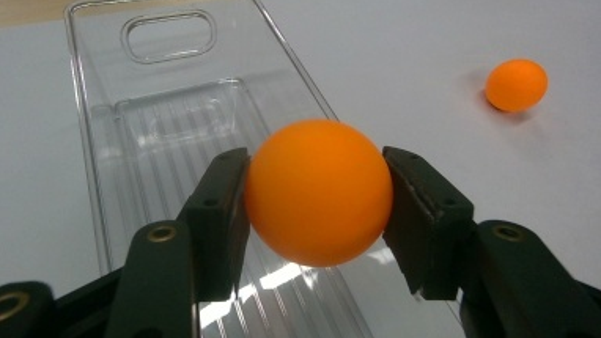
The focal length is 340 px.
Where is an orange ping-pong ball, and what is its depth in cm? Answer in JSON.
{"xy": [320, 183], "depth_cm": 6.9}
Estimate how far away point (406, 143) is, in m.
0.242
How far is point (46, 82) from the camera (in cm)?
24.0
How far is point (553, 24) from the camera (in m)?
0.356
